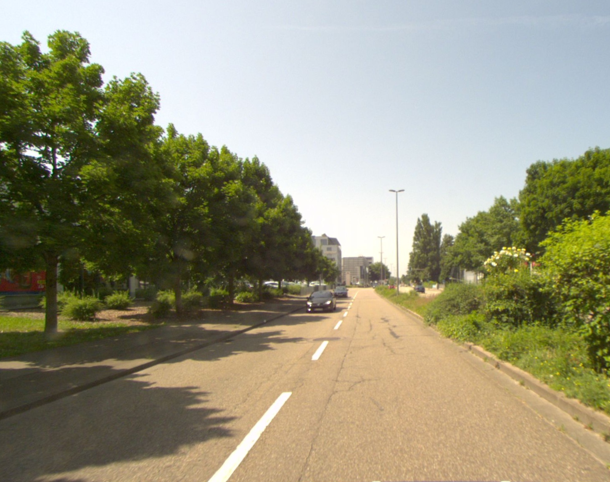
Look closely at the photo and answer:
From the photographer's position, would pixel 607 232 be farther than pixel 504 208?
No

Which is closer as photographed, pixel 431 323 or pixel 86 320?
pixel 431 323

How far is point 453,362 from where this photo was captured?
774 cm

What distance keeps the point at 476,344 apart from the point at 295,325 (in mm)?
10405

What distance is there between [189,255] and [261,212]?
6.53 metres

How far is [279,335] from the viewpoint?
1416 cm

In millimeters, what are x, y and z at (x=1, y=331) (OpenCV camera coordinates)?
(-9686, 3102, 14385)

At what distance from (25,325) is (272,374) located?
12.2 m

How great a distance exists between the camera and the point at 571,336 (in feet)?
15.1

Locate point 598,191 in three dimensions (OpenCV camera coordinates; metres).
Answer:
(20.21, -3.56, 23.79)

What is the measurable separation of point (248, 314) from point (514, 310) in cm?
1614

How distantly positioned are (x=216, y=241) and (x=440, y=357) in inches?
487

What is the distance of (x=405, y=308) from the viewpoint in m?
23.2

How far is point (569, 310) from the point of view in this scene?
14.6 feet

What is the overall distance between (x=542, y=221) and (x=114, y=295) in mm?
29696

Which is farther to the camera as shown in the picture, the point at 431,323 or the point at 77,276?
the point at 77,276

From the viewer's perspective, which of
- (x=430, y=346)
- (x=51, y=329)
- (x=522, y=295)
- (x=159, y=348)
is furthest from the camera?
(x=51, y=329)

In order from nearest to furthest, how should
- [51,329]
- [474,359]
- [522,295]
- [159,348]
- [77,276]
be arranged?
1. [474,359]
2. [522,295]
3. [159,348]
4. [51,329]
5. [77,276]

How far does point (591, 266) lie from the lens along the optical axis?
4.28 meters

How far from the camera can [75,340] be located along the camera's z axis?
12516 mm

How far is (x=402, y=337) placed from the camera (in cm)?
1190

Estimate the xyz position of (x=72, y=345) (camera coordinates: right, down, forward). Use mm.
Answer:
(-6155, 2935, 11540)

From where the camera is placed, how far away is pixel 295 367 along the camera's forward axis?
822 centimetres
